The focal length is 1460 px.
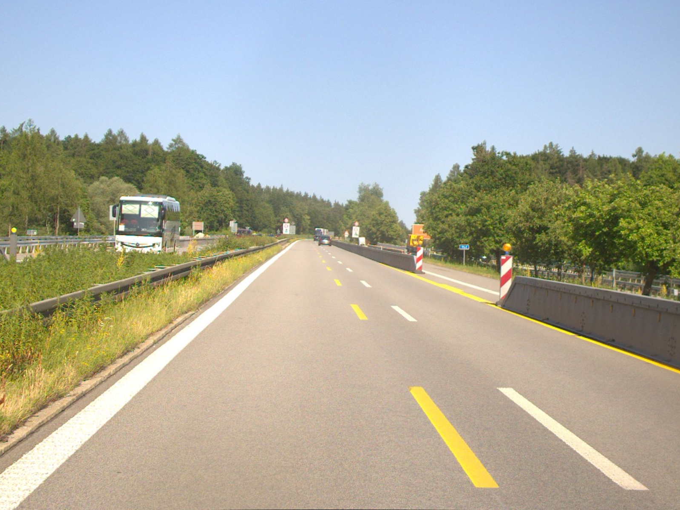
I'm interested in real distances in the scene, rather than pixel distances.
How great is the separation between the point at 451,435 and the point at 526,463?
54.2 inches

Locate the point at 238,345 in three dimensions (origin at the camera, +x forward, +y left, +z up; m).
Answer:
(19.98, 1.40, -1.24)

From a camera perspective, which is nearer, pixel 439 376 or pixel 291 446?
pixel 291 446

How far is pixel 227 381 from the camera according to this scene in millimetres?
15351

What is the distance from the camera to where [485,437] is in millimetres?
11445

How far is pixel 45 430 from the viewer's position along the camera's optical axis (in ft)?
36.0

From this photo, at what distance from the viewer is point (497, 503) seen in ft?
27.9

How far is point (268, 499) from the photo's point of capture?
339 inches

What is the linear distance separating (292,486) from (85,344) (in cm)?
573

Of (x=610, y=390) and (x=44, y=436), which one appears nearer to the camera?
(x=44, y=436)

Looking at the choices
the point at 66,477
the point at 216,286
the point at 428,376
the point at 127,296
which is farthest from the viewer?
the point at 216,286

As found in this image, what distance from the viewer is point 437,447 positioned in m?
10.9

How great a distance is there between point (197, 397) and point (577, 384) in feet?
14.1

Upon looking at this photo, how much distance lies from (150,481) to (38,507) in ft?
3.41

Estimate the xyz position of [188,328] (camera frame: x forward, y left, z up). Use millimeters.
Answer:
(22926, 2393, -1146)

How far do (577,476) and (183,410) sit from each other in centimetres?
444

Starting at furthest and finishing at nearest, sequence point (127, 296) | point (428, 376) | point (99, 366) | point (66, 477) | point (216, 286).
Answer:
point (216, 286), point (127, 296), point (428, 376), point (99, 366), point (66, 477)

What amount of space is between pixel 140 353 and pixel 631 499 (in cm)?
963

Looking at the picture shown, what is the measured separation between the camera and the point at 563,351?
20334 millimetres

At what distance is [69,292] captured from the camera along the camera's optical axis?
16.5m

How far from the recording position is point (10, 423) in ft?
33.8

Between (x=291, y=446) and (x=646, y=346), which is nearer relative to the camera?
(x=291, y=446)

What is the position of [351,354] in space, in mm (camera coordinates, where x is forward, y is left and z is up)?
(19256, -148, -1303)
